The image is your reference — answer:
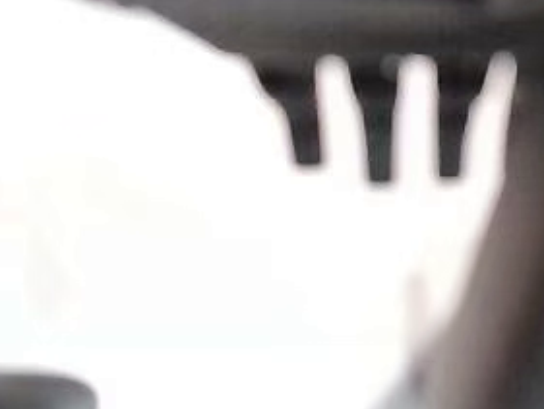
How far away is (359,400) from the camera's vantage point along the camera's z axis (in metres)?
0.601

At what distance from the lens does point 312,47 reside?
8.0 centimetres

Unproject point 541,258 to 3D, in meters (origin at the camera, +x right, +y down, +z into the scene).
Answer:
(0.039, 0.008, 0.080)

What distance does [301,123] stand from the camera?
0.200 metres

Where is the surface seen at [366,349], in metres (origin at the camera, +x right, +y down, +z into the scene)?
(0.100, 0.156, 0.618)

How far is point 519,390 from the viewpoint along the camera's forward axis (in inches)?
3.49

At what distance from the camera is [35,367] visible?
0.555m

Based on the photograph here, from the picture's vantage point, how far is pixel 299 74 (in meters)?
0.161

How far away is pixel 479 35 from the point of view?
0.071 m

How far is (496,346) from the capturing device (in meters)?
0.091

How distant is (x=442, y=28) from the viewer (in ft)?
0.229
